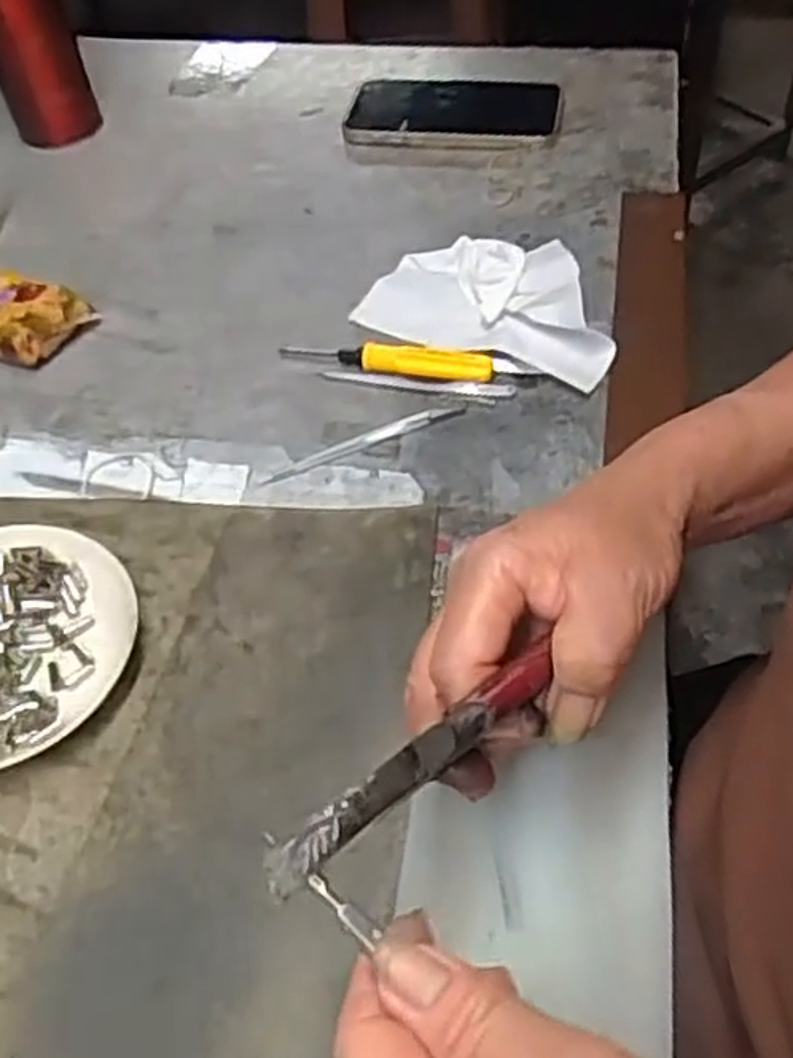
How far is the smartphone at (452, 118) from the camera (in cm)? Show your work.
Edge pixels: (347, 113), (561, 113)
Physical size parallel to the image plane ~ 15.2 cm
Size in the image = 561 - 347 = 214 px
Focal length ~ 1000 px
Distance = focal length * physical size / size in the image = 1000 * 15.2 / 214 = 71.0 cm
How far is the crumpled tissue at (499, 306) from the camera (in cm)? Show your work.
Edge pixels: (372, 285), (616, 351)
Physical size parallel to the image plane ~ 14.3 cm
Size in the image = sqrt((616 - 372)**2 + (351 - 285)**2) = 253 px
Distance = focal length * physical size / size in the image = 1000 * 14.3 / 253 = 56.5 cm
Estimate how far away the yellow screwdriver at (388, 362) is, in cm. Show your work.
Edge pixels: (281, 348), (496, 371)
Physical size parallel to the image plane ~ 11.7 cm
Size in the image = sqrt((496 - 281)**2 + (371 - 348)**2) = 216 px
Distance = focal length * physical size / size in the image = 1000 * 11.7 / 216 = 54.2 cm
